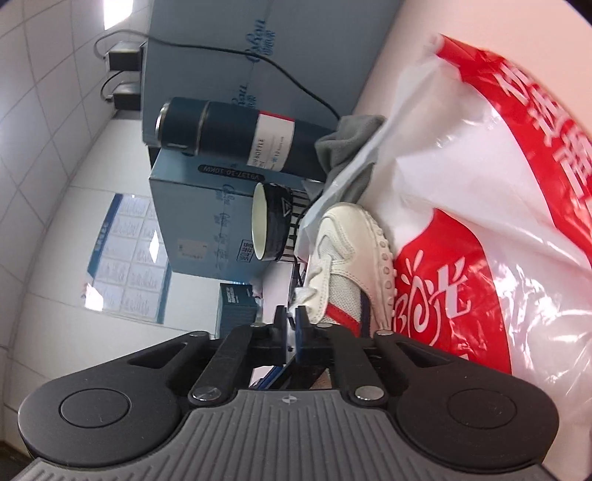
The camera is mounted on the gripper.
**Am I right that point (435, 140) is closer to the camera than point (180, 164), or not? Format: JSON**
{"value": true}

